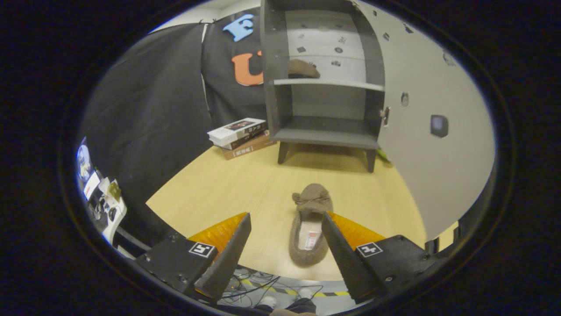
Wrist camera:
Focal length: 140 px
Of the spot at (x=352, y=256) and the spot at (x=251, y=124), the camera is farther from the spot at (x=251, y=124).
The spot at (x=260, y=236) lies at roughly 0.276 m from the camera.
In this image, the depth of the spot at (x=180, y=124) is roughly 0.777 m.
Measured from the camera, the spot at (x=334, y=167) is 0.507 m away.
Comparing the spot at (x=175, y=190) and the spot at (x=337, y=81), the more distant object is the spot at (x=175, y=190).
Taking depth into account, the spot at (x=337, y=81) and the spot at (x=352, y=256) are 0.426 m apart.
